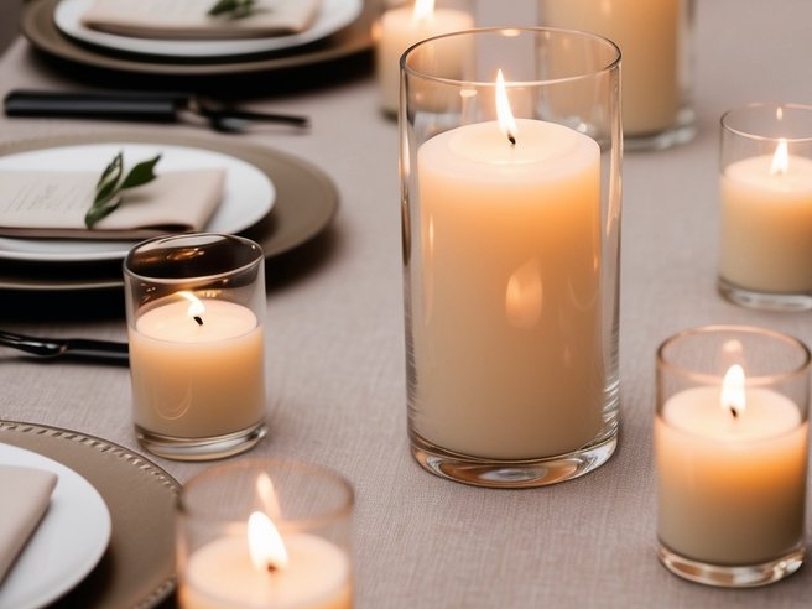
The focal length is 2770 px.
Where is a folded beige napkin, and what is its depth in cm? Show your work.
Location: (193, 8)
Opposite edges: (84, 14), (319, 8)
Apparent size = √((319 - 84)² + (14 - 8)²) = 235 px
Actual size ≈ 20.0 cm
Distance = focal length × actual size / apparent size = 2770 × 20.0 / 235 = 235.7 cm
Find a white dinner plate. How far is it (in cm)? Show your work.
Location: (211, 48)
Opposite edges: (55, 24), (362, 6)
Apparent size = √((362 - 55)² + (24 - 6)²) = 308 px
Actual size ≈ 26.5 cm
Distance = focal length × actual size / apparent size = 2770 × 26.5 / 308 = 238.3 cm
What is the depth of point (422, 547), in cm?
165.4
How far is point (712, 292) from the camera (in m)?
1.95
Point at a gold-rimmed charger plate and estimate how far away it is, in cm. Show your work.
Location: (202, 66)
Opposite edges: (30, 42), (370, 30)
Apparent size = √((370 - 30)² + (42 - 30)²) = 340 px
Actual size ≈ 28.5 cm
Distance = focal length × actual size / apparent size = 2770 × 28.5 / 340 = 232.2 cm
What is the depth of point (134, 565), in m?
1.59
